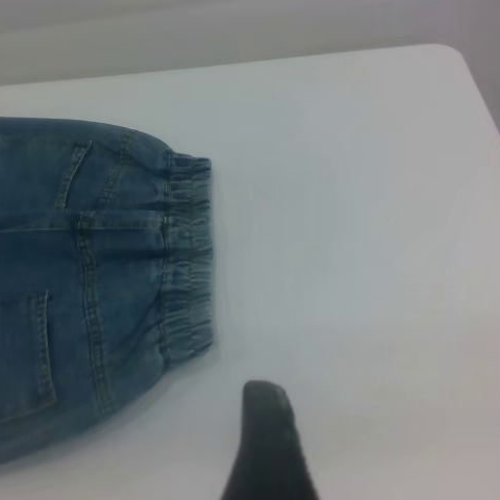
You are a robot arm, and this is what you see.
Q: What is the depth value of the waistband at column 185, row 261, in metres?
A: Approx. 0.538 m
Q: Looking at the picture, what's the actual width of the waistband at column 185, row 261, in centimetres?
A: Approx. 3.9 cm
